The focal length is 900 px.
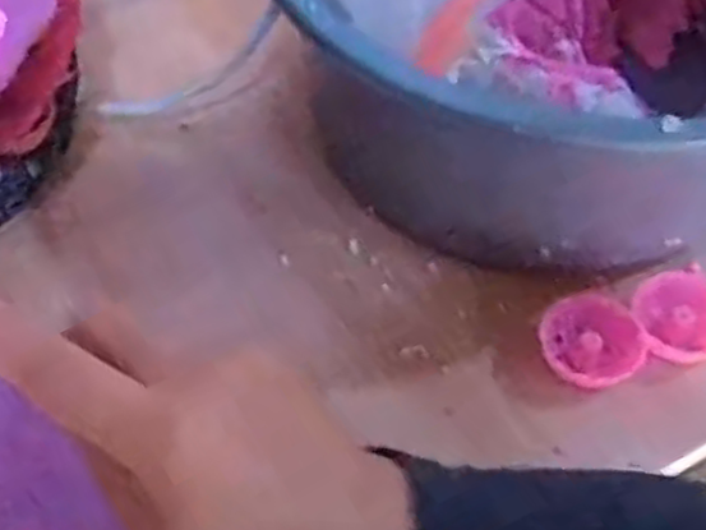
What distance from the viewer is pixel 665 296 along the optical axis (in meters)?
0.595

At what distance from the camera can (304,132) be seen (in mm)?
689

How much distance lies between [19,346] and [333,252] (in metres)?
0.402

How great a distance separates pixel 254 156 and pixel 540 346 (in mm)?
250

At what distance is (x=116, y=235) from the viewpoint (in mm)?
620

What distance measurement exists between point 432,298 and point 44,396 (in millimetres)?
398

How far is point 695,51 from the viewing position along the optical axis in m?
0.749

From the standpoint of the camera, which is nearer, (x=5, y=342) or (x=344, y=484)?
(x=5, y=342)

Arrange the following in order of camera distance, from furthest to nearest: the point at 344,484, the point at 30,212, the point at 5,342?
the point at 30,212, the point at 344,484, the point at 5,342

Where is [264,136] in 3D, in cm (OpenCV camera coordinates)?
(-6.8, -9.5, 68.4)

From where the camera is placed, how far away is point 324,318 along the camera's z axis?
1.959ft

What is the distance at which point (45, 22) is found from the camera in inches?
22.91

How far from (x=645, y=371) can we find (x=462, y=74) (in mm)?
252

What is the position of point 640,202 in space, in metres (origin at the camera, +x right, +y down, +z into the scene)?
(0.181, -0.038, 0.612)

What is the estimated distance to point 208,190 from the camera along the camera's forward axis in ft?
2.140

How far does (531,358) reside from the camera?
22.69 inches

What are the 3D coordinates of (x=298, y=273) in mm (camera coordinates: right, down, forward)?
(-39, 7, 617)

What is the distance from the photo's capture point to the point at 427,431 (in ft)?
1.851

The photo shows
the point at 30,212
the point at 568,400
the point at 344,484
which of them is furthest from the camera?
the point at 30,212

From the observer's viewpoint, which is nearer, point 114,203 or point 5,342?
point 5,342

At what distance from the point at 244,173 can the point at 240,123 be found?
4.5cm

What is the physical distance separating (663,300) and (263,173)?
284 millimetres

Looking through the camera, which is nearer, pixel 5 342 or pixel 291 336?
pixel 5 342
